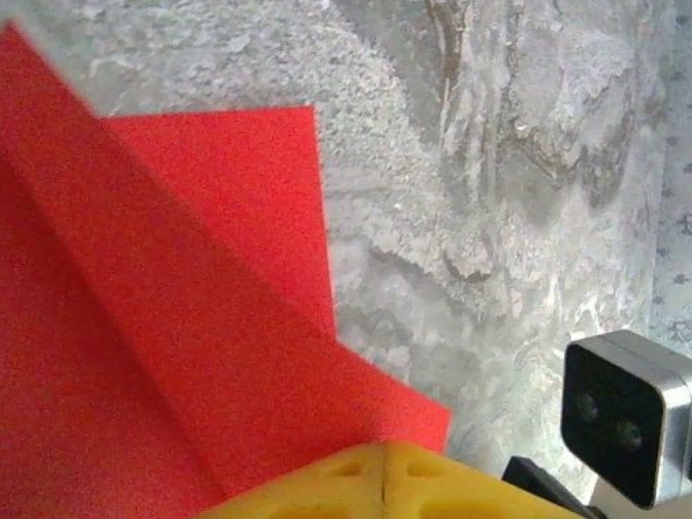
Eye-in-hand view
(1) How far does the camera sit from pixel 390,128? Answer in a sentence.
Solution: I'd say 0.154 m.
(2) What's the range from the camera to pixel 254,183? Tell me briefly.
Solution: Roughly 0.115 m from the viewpoint.
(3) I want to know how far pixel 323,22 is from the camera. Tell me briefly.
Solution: Somewhere near 0.129 m.
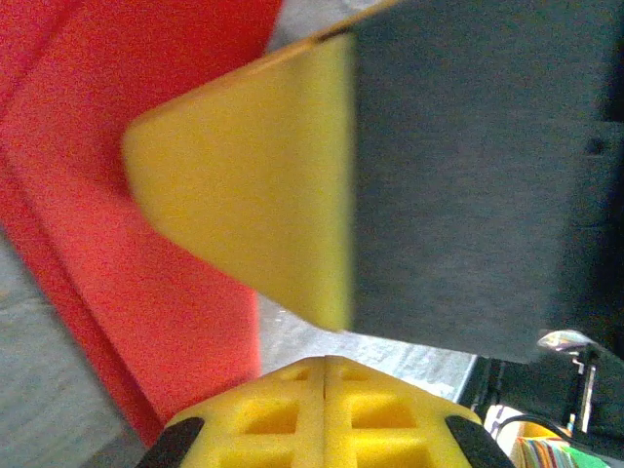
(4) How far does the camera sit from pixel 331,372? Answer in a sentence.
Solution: I'd say 0.080 m.
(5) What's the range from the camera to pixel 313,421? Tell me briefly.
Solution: Roughly 0.063 m from the viewpoint.
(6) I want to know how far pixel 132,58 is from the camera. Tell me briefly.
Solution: Somewhere near 0.065 m.
